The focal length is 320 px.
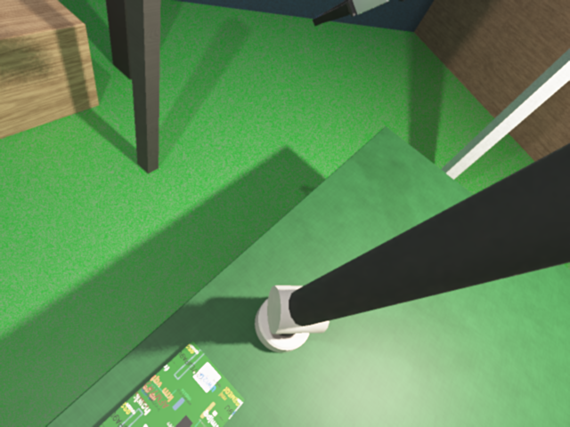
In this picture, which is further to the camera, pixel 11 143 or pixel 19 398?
pixel 11 143

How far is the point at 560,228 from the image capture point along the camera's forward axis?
0.17 meters

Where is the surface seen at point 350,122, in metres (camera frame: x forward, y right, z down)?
(2.217, 0.449, -0.626)

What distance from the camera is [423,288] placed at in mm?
277

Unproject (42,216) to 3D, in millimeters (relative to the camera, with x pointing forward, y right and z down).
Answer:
(1227, -921, 12)

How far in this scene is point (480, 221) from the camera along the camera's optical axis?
213mm

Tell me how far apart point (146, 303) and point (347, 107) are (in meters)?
1.84

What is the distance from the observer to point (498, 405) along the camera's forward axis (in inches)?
28.40

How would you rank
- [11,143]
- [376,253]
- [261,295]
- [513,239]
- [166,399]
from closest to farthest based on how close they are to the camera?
[513,239], [376,253], [166,399], [261,295], [11,143]

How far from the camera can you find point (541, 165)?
0.19 metres

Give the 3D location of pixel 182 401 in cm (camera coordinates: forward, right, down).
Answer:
(52.8, -16.8, 30.8)

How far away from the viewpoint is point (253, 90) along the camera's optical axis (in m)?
2.07

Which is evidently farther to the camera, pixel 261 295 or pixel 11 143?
pixel 11 143

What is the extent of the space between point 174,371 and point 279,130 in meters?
1.59

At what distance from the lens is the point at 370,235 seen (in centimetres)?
87.9

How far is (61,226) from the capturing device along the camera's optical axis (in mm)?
1230

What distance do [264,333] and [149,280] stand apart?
2.544 feet

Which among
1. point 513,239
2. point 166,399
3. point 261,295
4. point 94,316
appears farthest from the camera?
point 94,316

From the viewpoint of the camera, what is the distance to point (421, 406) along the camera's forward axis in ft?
2.18

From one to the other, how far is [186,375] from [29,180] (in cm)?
119.8

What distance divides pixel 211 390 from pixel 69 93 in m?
1.48

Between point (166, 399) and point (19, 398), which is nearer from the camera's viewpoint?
point (166, 399)

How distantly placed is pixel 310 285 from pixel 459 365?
0.51 meters
